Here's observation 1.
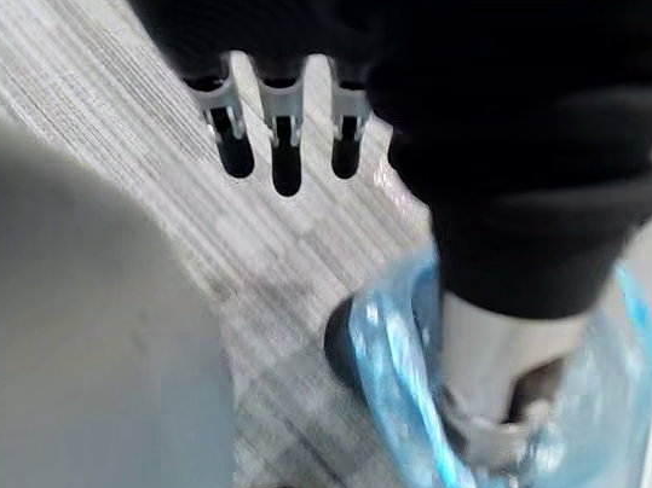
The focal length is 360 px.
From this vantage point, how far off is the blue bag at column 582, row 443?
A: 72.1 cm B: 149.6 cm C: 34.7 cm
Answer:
C
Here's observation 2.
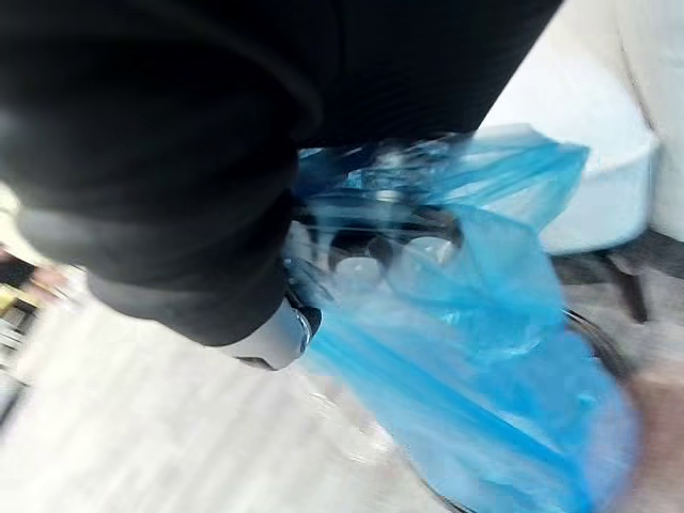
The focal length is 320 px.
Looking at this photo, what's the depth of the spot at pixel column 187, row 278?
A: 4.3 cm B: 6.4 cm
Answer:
B
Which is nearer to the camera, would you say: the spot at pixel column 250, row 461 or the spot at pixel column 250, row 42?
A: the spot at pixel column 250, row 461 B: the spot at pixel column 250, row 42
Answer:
B
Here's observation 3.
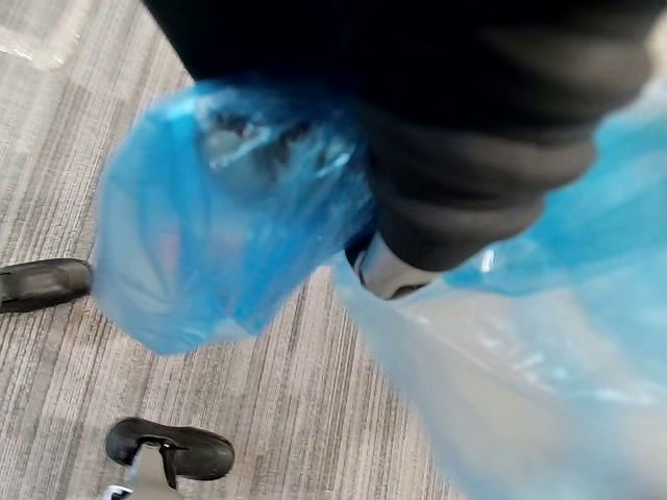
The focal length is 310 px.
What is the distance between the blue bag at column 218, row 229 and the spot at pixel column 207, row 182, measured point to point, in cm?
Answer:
1.6 cm
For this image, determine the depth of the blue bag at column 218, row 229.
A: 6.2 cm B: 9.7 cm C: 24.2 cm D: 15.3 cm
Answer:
B
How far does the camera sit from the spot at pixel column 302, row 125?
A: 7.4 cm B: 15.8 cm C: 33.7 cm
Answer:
A
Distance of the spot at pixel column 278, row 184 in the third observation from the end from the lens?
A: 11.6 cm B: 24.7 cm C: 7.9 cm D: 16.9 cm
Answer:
D
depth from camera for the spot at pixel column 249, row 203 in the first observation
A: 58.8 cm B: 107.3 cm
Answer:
A
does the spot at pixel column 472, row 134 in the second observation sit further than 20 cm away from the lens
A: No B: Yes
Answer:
A
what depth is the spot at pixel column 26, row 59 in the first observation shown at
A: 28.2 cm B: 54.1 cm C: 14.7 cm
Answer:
B
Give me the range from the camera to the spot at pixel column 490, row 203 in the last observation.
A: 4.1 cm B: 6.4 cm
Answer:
B
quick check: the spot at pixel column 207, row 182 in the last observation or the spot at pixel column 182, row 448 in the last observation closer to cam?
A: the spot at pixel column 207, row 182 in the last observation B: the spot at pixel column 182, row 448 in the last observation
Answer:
A
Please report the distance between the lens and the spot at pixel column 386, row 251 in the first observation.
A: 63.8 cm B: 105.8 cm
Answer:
A
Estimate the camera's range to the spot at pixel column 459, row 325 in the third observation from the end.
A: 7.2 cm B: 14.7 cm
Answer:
A
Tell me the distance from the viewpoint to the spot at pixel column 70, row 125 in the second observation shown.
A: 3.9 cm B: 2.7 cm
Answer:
A
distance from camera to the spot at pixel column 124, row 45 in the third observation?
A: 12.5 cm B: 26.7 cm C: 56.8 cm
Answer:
C
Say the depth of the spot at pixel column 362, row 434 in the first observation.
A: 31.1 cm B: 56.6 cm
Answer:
B
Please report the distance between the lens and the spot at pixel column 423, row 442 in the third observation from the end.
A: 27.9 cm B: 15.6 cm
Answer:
A
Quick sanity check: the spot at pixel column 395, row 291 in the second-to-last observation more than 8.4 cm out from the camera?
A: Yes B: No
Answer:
A
